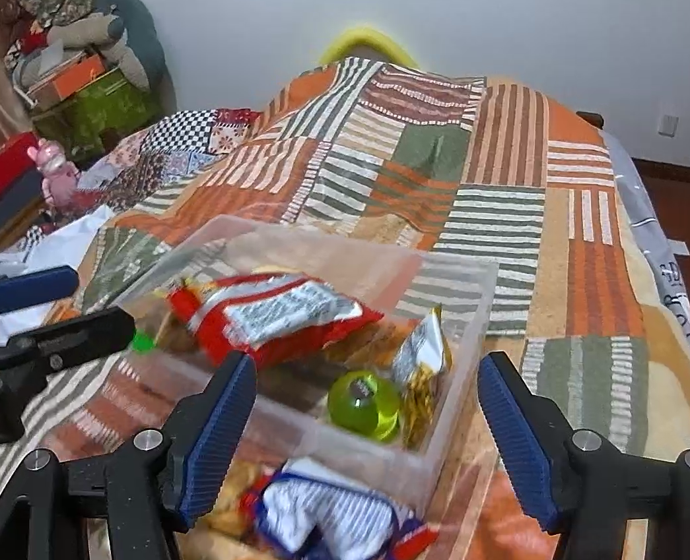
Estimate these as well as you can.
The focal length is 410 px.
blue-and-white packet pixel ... x=337, y=528
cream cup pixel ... Cream cup not found
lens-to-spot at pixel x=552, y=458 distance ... 2.8 inches
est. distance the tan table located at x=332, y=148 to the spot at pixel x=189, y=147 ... Not in view
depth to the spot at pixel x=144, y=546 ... 2.1 inches
